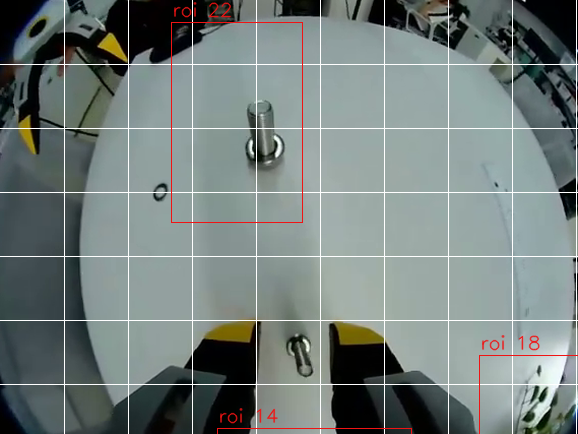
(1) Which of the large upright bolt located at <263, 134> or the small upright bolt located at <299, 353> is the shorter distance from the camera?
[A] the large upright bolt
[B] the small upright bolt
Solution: [B]
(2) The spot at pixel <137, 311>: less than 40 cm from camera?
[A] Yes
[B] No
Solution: [A]
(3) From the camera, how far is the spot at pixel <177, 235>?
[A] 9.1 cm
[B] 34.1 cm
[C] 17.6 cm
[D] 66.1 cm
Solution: [C]
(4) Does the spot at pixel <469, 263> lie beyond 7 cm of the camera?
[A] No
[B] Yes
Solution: [B]
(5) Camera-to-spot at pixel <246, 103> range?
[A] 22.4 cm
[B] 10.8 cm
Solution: [A]
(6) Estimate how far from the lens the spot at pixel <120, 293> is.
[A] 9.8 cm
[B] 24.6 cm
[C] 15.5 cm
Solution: [C]
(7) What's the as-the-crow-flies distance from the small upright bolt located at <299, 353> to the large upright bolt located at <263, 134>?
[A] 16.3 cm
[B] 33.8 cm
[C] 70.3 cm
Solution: [A]
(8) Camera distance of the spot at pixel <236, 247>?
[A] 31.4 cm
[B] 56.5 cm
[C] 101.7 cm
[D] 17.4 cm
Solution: [D]
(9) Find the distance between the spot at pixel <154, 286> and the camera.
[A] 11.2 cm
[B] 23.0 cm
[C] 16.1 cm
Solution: [C]
